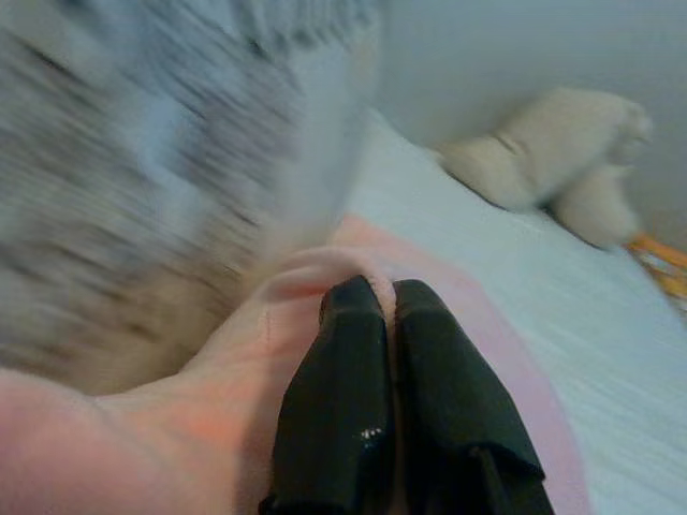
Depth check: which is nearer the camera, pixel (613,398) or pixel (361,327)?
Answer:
Pixel (361,327).
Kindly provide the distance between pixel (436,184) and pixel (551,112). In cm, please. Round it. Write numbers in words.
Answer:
Thirty-one centimetres.
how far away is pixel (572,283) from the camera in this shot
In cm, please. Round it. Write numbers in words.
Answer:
Eighty-two centimetres.
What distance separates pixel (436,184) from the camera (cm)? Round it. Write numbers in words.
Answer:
Ninety-one centimetres.
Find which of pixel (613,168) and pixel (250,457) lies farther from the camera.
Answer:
Pixel (613,168).
